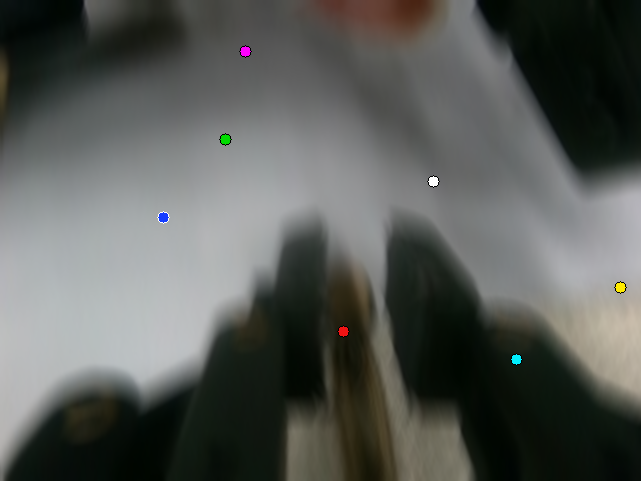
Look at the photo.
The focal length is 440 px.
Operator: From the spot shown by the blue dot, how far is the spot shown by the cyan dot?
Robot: 9.9 cm.
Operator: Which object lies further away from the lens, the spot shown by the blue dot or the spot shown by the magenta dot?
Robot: The spot shown by the magenta dot.
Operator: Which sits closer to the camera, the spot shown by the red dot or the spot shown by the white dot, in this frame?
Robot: The spot shown by the red dot.
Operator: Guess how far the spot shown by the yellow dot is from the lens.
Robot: 11.2 cm.
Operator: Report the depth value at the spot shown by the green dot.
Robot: 13.4 cm.
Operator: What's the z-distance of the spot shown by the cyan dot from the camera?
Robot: 5.7 cm.
